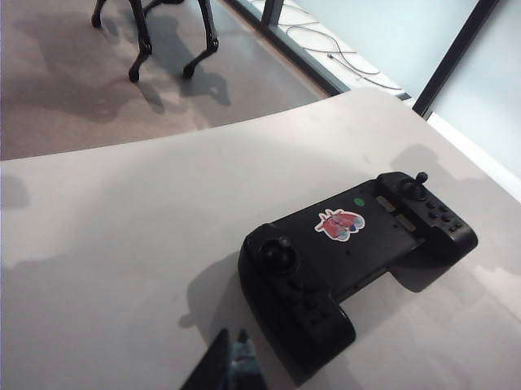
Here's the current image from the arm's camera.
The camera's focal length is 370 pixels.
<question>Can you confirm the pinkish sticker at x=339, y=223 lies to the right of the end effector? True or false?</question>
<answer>true</answer>
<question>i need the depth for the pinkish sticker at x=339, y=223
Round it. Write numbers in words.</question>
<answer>thirty-five centimetres</answer>
